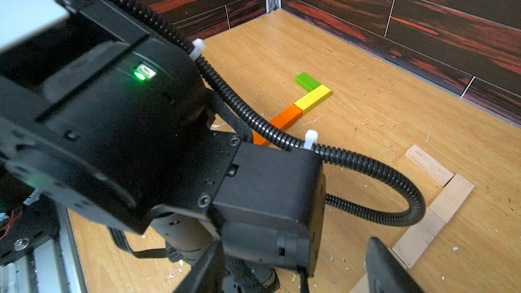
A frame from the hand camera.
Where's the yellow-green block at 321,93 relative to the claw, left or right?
Right!

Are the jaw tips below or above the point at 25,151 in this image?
In the image, the jaw tips are below the point at 25,151.

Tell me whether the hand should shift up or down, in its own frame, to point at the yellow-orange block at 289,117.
It's down.

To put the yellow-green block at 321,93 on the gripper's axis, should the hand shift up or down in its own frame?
Move down.

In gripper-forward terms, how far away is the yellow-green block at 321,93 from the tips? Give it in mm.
Approximately 432 millimeters.

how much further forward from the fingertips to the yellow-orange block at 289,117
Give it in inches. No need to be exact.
14 inches or so.

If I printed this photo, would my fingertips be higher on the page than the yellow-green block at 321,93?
No.

